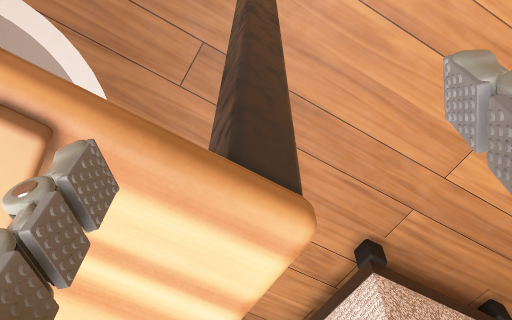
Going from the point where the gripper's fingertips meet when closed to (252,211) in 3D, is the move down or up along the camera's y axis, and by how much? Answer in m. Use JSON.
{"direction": "down", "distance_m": 0.036}

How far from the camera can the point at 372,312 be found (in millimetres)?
1172

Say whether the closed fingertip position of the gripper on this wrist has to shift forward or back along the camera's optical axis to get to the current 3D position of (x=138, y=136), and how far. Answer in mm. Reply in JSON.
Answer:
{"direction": "forward", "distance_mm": 50}

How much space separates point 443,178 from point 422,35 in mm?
426

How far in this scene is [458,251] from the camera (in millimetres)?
1381

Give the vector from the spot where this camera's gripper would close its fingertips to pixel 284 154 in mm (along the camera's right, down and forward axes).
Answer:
(14, 8, 124)

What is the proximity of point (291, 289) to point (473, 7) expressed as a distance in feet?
3.25

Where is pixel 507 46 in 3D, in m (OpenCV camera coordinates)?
(0.589, -0.266, 1.030)

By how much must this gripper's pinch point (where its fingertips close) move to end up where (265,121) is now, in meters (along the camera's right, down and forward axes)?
(0.003, -0.015, 0.146)

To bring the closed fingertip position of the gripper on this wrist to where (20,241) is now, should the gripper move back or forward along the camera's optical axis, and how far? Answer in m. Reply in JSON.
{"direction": "back", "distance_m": 0.034}

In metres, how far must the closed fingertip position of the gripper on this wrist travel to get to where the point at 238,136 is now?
0.11

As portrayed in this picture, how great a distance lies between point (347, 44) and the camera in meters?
1.03

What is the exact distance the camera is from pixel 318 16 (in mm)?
996

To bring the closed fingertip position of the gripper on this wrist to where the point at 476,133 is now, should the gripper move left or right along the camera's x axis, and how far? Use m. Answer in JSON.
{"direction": "right", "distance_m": 0.058}

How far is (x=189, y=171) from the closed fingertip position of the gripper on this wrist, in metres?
0.07

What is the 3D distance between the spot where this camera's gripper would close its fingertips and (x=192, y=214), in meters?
0.08

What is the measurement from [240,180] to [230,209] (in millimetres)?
15

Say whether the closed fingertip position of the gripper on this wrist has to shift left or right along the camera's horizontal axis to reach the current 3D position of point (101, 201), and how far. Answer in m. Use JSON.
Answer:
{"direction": "left", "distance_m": 0.056}

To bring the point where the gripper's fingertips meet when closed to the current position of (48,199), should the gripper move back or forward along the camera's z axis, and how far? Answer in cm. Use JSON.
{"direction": "back", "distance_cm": 2.7}

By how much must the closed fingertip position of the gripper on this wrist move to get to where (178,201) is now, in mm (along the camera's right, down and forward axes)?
(-41, 31, 61)
